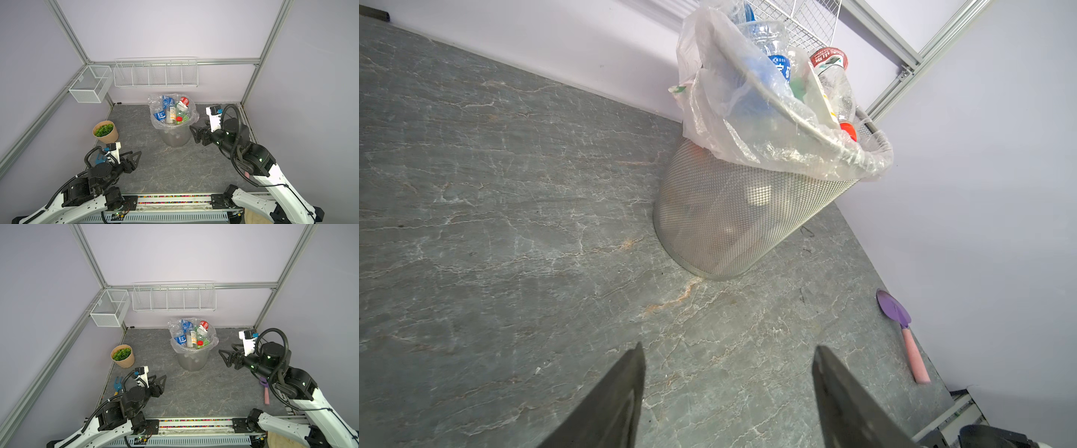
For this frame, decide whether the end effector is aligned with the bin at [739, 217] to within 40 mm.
nope
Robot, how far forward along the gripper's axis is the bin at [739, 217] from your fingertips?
218 mm
